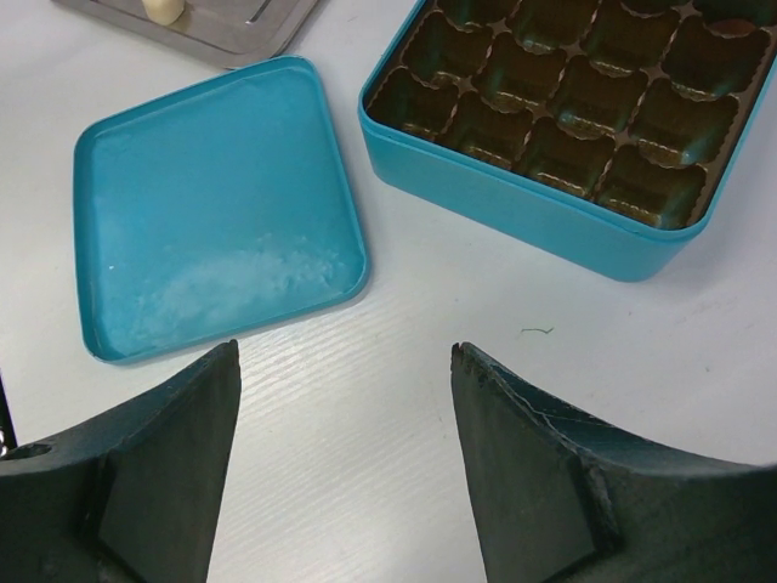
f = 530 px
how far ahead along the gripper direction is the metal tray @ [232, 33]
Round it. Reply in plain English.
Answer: Something like 0.32 m.
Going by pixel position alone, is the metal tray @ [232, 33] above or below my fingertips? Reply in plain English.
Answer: In the picture, the metal tray @ [232, 33] is above the fingertips.
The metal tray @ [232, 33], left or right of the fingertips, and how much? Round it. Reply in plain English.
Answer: Best guess: 0.09 m to the left.
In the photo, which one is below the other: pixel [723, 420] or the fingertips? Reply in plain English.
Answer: Pixel [723, 420] appears below the fingertips in the photo.
